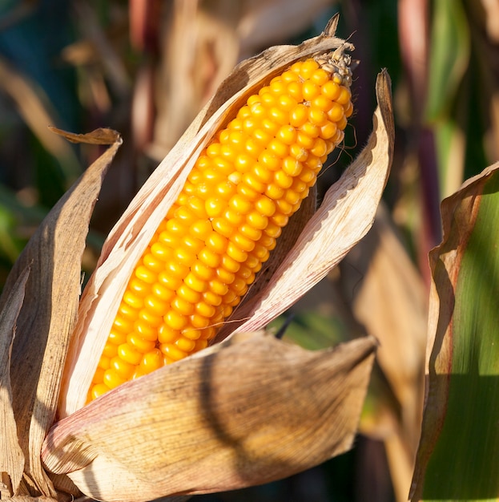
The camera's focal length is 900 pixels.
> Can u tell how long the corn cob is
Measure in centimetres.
17.8 centimetres
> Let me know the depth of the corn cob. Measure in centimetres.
37.7 centimetres
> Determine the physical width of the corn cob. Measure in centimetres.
4.5 centimetres
